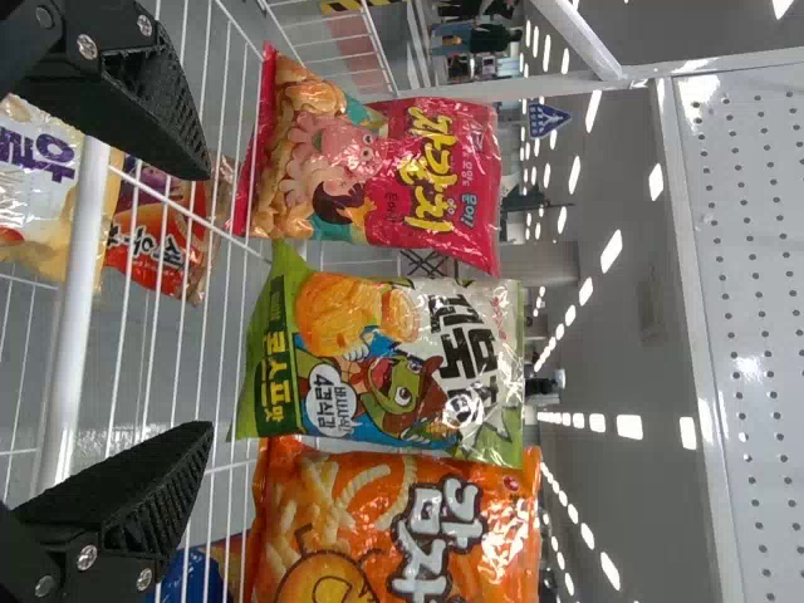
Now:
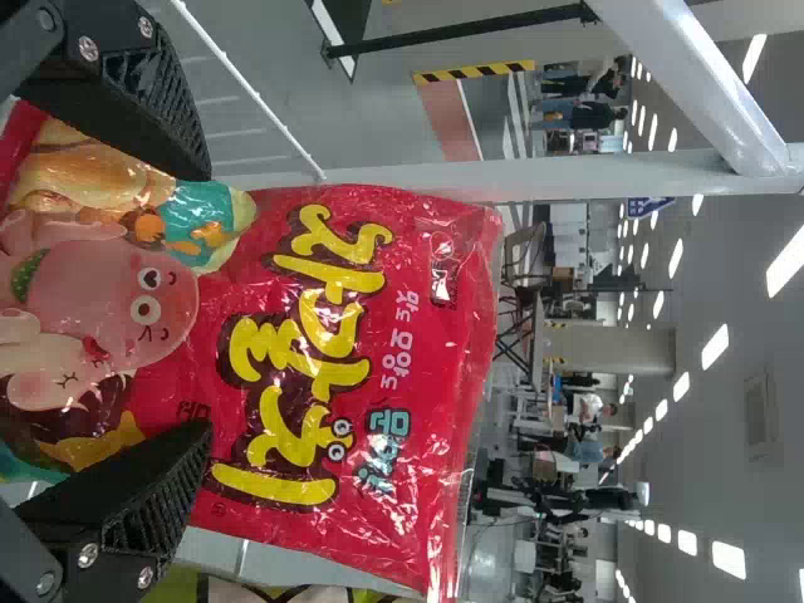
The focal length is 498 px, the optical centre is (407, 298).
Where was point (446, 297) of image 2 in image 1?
[480, 148]
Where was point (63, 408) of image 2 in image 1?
[343, 196]
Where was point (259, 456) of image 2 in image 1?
[421, 214]
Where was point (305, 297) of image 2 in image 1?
[426, 146]
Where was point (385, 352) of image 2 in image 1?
[461, 170]
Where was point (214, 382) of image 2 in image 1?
[395, 184]
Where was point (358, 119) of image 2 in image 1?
hidden
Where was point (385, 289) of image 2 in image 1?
[456, 143]
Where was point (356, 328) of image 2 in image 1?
[448, 160]
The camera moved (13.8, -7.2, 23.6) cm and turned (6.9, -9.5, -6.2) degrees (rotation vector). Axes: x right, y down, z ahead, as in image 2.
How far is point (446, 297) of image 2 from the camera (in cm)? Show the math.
Match in image 1: (480, 148)
Lens distortion: small
With the camera's turn undone = (480, 148) rotated by (-6.9, 9.5, 6.2) degrees = (577, 220)
Shift in x = 577 - 446 = 131 px
Pixels from centre = 577 - 407 = 170 px
Depth = (focal length · move right - pixels from centre · move ahead) / shift = (498 · 13.8 - 170 · 23.6) / 131 = (6872.4 - 4012) / 131 = 2860.4 / 131 = 21.8 cm
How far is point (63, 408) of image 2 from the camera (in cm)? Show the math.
Match in image 1: (343, 196)
Lens distortion: small
With the camera's turn undone = (343, 196) rotated by (-6.9, 9.5, 6.2) degrees = (434, 256)
Shift in x = 434 - 63 = 371 px
Pixels from centre = 434 - 407 = 27 px
Depth = (focal length · move right - pixels from centre · move ahead) / shift = (498 · 13.8 - 27 · 23.6) / 371 = (6872.4 - 637.2) / 371 = 6235.2 / 371 = 16.8 cm
